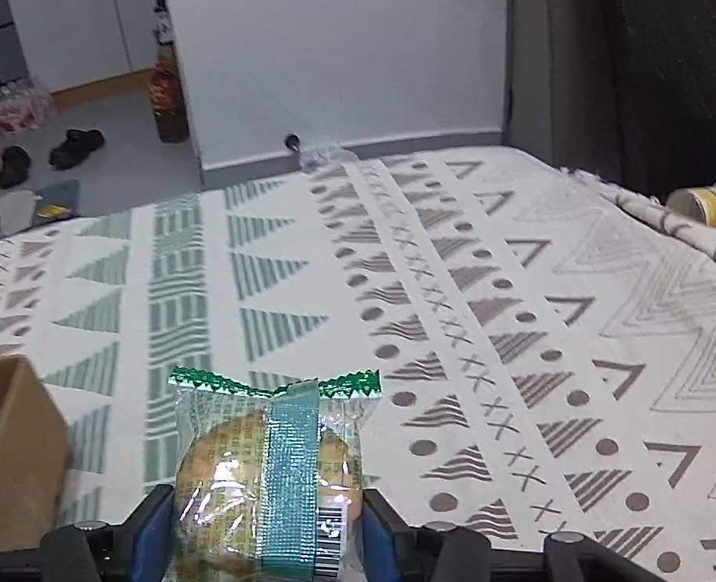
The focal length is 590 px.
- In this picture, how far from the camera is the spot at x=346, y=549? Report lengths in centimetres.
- I'd say 11.8 cm.
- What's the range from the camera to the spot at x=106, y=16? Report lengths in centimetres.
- I'd say 229.5 cm.
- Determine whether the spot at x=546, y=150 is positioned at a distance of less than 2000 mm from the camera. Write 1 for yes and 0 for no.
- 1
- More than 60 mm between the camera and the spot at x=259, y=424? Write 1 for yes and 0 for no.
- 1
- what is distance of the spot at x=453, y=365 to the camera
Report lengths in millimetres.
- 443 mm or so.
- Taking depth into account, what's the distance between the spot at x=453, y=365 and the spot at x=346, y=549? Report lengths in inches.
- Straight line: 13.1 in.
